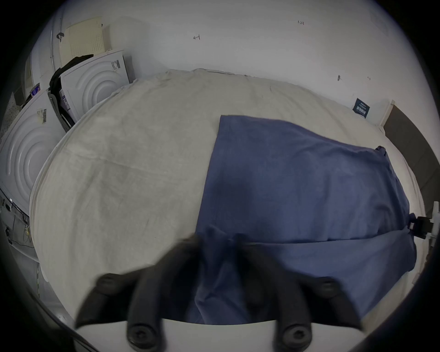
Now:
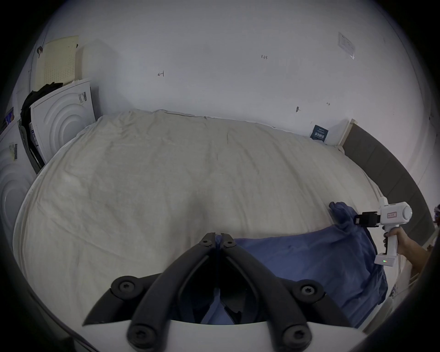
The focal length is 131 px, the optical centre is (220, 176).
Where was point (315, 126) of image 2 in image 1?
[357, 99]
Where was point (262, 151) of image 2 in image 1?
[307, 103]
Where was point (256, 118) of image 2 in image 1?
[298, 82]
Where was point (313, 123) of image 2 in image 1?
[355, 95]
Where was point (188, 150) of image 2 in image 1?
[231, 91]
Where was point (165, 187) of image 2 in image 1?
[208, 111]
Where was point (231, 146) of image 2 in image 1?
[275, 93]
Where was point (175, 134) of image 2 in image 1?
[216, 82]
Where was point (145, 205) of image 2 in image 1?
[185, 124]
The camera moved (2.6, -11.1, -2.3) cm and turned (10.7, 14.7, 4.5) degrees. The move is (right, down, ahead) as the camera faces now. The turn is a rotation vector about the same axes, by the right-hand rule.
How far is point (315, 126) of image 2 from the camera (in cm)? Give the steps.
Same point in image 1: (357, 99)
Lens distortion: too large to triangulate
Depth by eye ≈ 84.7 cm
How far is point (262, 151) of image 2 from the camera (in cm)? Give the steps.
Same point in image 1: (307, 103)
Lens distortion: too large to triangulate
Depth by eye ≈ 49.5 cm
